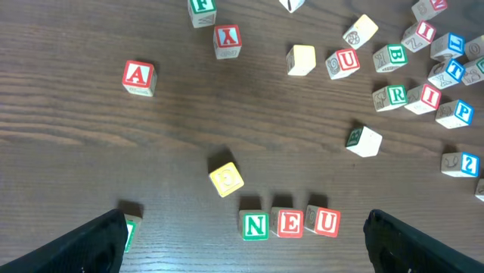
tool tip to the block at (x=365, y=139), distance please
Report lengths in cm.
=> about 27.9 cm
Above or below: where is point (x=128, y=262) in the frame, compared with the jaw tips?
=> below
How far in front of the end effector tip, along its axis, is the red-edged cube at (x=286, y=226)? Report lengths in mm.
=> about 139 mm
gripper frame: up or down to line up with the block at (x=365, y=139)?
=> down
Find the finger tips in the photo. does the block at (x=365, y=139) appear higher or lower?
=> higher
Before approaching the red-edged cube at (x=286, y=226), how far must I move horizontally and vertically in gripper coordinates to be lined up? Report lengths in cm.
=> right by 4.9 cm, then down by 14.5 cm
